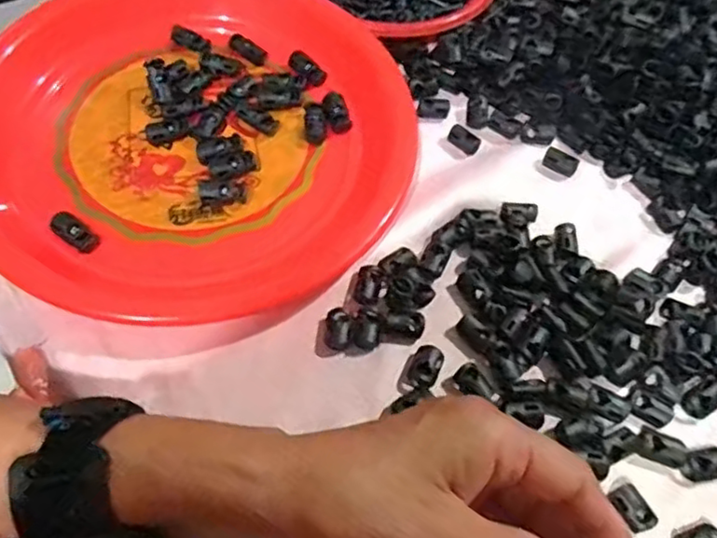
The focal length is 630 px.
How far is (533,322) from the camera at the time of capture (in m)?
0.34

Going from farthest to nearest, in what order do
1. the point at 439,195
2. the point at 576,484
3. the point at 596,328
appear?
the point at 439,195
the point at 596,328
the point at 576,484

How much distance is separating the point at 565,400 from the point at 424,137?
7.01 inches

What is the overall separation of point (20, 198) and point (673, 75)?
38.4cm

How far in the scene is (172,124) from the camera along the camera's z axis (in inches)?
14.35

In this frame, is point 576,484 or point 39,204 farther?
point 39,204

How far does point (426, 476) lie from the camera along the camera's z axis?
8.92 inches

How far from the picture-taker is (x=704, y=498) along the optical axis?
12.27 inches

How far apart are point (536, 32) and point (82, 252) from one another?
1.004 feet

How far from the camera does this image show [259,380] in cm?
31.4

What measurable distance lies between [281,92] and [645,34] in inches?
8.85

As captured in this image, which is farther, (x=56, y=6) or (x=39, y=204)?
(x=56, y=6)

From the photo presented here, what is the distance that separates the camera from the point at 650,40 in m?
0.40

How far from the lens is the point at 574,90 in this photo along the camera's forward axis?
39.7 cm

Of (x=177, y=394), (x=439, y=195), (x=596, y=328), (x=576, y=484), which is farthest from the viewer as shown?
(x=439, y=195)

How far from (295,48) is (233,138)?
0.09m

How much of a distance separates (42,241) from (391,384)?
0.20 metres

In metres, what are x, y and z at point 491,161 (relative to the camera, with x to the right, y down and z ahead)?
(0.081, -0.066, 0.394)

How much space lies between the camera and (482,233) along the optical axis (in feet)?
1.18

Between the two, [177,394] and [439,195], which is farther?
[439,195]

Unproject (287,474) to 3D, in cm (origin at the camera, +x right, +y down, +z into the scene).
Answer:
(-2.5, 7.1, 22.1)

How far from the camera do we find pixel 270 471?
222mm

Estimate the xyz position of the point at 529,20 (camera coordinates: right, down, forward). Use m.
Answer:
(0.109, -0.160, 0.411)
